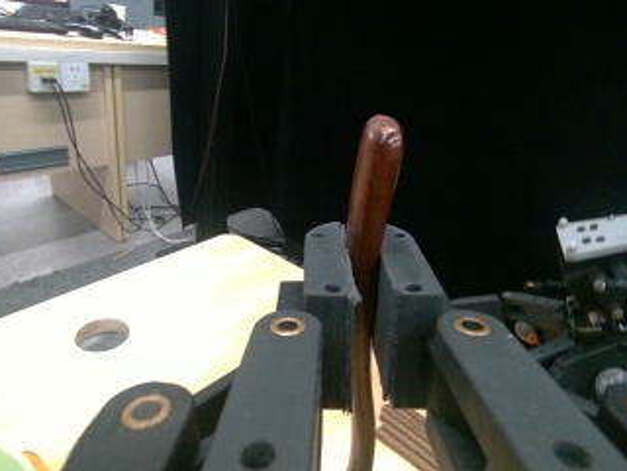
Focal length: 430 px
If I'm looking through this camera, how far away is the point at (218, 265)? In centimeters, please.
Maybe 55.4 cm.
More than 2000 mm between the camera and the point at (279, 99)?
no
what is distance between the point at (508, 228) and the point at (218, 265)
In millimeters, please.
About 858 mm, straight-line.
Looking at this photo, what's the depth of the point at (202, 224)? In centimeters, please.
Its depth is about 156.8 cm.
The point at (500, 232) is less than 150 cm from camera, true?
yes
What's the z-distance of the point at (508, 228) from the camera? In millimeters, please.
The camera is 1122 mm from the point at (508, 228).
